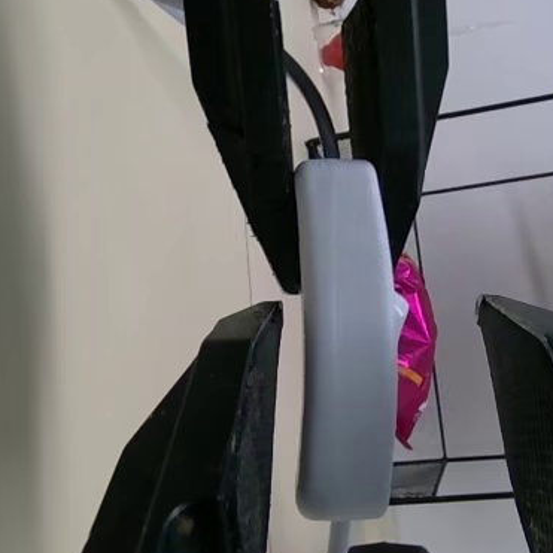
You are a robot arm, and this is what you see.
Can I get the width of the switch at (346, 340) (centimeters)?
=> Approx. 1.3 cm
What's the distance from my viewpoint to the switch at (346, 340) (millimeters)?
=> Approx. 84 mm
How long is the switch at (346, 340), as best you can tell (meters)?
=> Approx. 0.055 m
